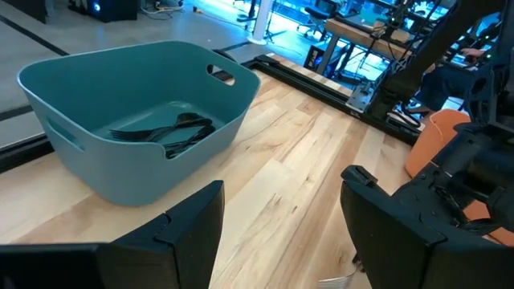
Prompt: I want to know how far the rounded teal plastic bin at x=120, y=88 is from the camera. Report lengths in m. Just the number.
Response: 0.388

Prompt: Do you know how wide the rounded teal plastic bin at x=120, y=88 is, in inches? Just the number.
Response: 10.7

